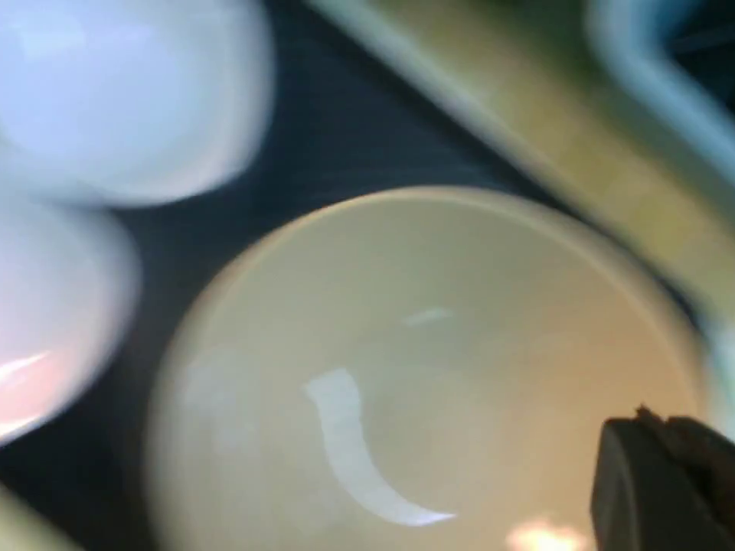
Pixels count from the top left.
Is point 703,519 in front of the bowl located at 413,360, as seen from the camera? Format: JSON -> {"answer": true}
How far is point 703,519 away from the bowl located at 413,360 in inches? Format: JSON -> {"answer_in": 10.2}
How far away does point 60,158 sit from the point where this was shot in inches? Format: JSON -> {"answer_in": 13.7}
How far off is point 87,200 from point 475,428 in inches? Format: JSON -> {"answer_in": 8.6}
